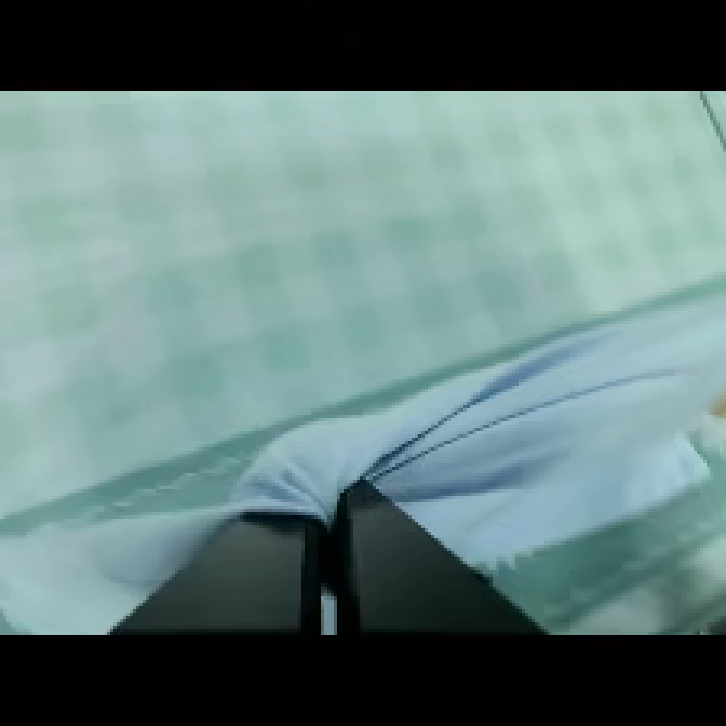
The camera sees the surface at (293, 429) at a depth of 24.5 inches.
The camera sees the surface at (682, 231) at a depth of 34.1 inches.
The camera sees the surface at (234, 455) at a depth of 23.8 inches.
